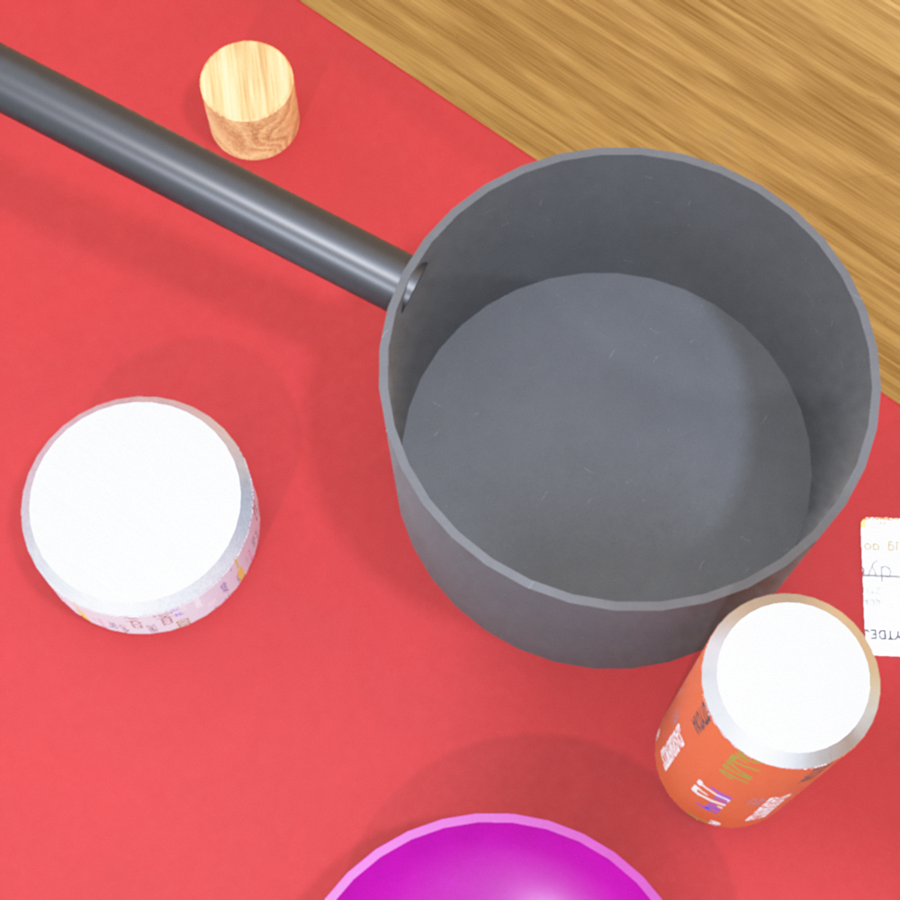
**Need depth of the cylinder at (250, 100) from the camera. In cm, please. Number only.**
69.8

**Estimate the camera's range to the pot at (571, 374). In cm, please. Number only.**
68.9

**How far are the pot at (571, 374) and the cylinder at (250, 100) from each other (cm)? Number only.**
16.9

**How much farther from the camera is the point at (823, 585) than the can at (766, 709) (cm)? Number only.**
15.2

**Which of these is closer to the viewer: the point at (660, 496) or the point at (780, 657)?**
point at (780, 657)

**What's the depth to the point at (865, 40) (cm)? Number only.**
82.3

